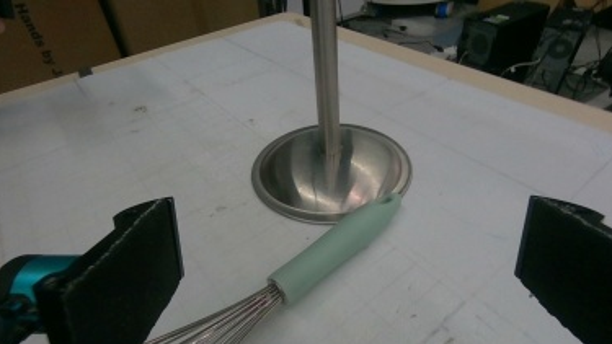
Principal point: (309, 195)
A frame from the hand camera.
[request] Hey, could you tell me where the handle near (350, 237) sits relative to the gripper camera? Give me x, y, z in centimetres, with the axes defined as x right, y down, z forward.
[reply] (2.8, 2.9, 24.7)
